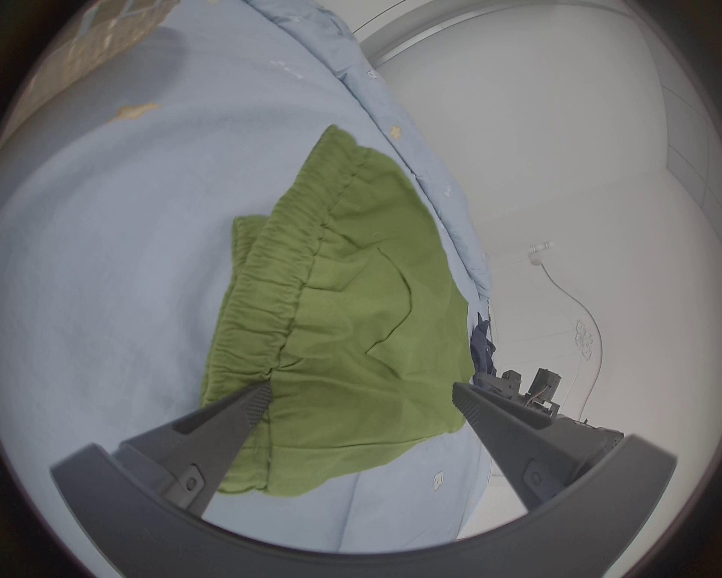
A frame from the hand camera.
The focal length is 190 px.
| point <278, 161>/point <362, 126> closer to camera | point <278, 161> |
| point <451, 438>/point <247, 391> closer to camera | point <247, 391> |
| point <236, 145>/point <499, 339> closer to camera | point <236, 145> |
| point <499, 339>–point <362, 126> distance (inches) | 49.1 |
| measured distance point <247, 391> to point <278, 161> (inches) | 6.3 |
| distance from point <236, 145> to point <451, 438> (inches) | 19.2 |
